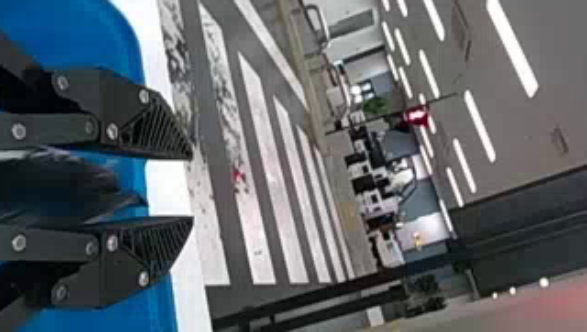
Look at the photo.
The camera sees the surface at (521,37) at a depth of 3.9 m.
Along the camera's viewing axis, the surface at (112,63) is 0.3 m out.
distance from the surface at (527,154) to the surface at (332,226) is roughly 2.7 m
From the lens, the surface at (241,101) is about 3.5 m away.
